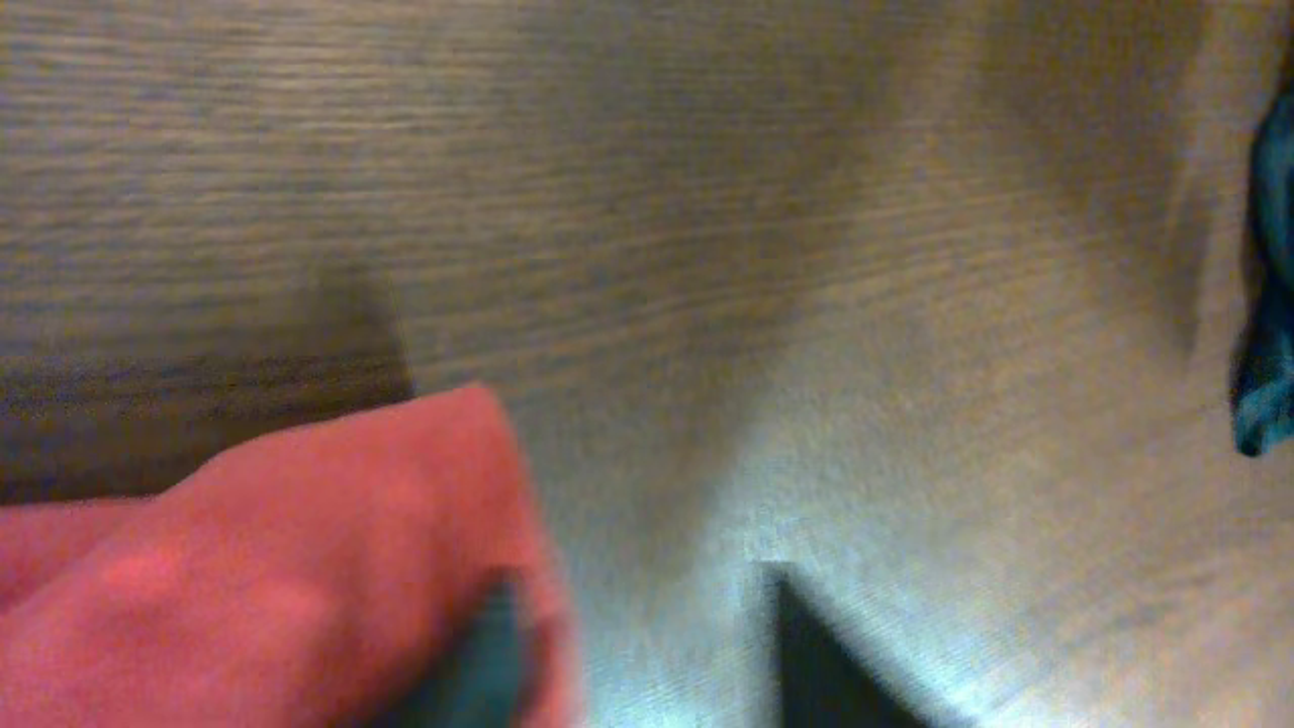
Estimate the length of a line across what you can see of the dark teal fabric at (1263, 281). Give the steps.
Physical span ≈ 16.5 cm
Opposite edges: (1263, 124), (1263, 451)
Apparent span = 451 - 124 = 327 px
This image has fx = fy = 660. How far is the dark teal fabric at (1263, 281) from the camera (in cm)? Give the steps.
Distance from the camera = focal length * physical span / apparent span = 660 * 16.5 / 327 = 33.3 cm
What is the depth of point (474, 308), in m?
0.151
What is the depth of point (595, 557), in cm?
16.7
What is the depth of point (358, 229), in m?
0.139
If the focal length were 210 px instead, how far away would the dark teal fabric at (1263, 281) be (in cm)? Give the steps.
Distance from the camera = focal length * physical span / apparent span = 210 * 16.5 / 327 = 10.6 cm
